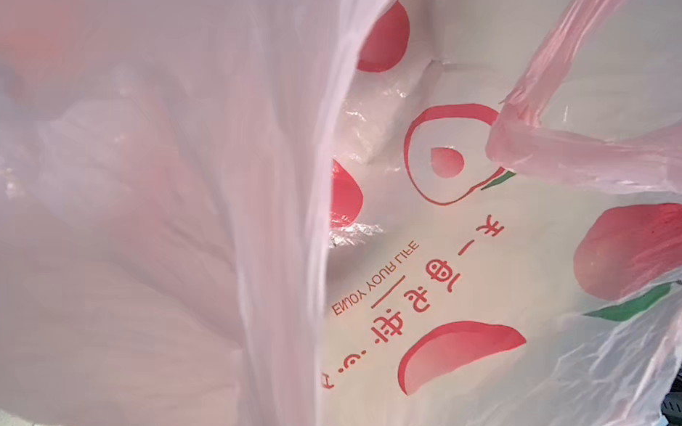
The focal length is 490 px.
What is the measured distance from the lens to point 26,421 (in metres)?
0.213

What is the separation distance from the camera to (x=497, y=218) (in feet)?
0.867

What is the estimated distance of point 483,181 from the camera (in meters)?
0.278

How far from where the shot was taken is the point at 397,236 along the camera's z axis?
0.292 meters

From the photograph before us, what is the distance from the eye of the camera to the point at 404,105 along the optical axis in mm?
315

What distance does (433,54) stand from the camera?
319 mm

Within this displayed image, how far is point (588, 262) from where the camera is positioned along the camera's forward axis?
22.5cm

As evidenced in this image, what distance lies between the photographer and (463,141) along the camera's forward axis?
0.972ft
